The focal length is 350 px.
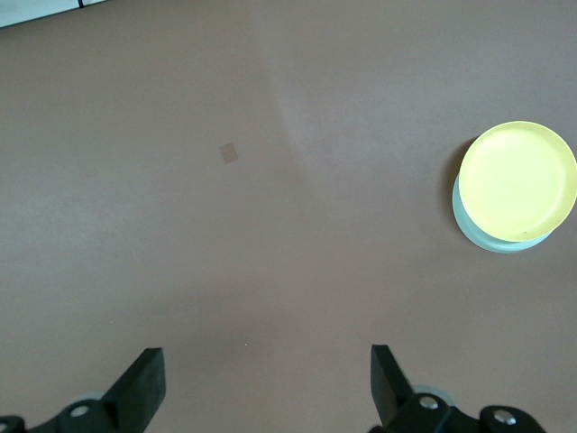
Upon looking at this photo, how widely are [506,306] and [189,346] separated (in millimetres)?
533

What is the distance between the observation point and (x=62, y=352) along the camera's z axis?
23.04 inches

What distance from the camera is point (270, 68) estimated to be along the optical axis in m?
0.56

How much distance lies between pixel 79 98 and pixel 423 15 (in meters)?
0.57

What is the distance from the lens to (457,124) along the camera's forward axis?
563 millimetres

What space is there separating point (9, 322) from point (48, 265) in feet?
0.39

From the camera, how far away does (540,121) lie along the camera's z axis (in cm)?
56.2

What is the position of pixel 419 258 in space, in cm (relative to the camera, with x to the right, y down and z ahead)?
(21.1, 6.3, 57.4)

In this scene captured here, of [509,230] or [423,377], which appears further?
[423,377]

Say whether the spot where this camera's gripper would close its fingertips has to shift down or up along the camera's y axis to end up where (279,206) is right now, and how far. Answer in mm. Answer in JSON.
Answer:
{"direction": "up", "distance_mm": 85}

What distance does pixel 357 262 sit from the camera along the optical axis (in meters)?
0.57

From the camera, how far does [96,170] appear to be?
56.9cm

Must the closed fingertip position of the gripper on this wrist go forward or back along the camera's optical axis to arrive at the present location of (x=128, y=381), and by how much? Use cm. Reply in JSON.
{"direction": "back", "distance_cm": 4.3}

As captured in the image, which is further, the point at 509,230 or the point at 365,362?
the point at 365,362

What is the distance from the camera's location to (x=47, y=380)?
58.8 cm

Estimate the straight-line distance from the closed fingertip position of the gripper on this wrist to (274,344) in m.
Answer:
0.44

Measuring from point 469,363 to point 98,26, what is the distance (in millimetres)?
822

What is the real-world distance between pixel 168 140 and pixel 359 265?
1.224ft

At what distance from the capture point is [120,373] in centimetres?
58.6

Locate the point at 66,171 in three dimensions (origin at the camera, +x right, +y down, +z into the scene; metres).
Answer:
(-0.370, -0.080, 0.570)

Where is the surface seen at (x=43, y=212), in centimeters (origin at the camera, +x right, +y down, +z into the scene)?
(-41.0, -1.3, 57.3)

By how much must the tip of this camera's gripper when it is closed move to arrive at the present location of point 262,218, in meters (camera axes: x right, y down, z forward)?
(-0.036, -0.065, 0.407)

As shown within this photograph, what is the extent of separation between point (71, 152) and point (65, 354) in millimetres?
339

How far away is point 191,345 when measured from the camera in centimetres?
58.3
